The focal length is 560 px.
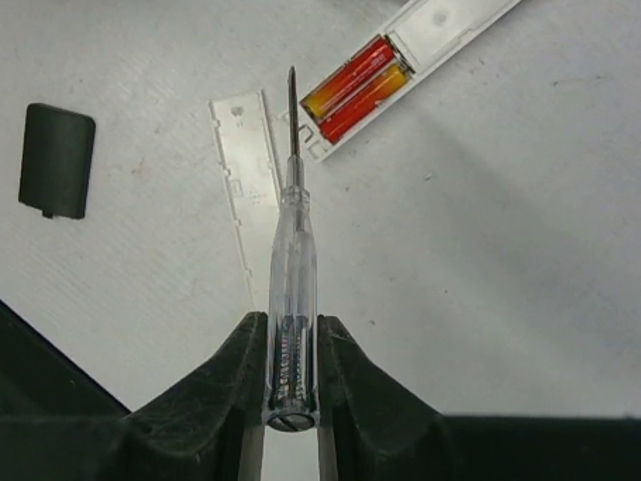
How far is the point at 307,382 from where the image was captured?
0.407 feet

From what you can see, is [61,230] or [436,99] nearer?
[436,99]

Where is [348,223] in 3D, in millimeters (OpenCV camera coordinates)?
(14, -8, 283)

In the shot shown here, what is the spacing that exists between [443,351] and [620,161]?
4.88 inches

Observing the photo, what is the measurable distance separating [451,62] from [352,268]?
0.109m

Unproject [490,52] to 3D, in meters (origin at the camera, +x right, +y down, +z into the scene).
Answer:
(0.076, -0.084, 0.253)

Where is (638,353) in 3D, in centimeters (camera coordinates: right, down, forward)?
(15.8, 5.6, 27.6)

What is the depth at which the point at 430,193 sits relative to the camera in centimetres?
27.3

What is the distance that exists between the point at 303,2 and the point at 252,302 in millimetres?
152

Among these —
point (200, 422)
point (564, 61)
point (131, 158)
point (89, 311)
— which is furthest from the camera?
point (89, 311)

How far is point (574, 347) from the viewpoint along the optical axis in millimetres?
281

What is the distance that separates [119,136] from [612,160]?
0.242 m

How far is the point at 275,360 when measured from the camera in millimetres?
127

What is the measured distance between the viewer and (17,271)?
12.61 inches

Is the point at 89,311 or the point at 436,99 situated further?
the point at 89,311

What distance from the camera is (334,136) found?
0.816ft

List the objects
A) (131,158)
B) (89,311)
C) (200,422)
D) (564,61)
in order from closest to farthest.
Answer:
(200,422), (564,61), (131,158), (89,311)

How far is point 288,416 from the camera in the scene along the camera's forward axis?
121mm

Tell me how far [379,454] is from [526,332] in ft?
0.853

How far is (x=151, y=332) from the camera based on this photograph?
31.6cm

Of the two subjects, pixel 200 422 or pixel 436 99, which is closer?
pixel 200 422

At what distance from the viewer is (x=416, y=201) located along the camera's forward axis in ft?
0.901

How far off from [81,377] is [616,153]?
12.44 inches
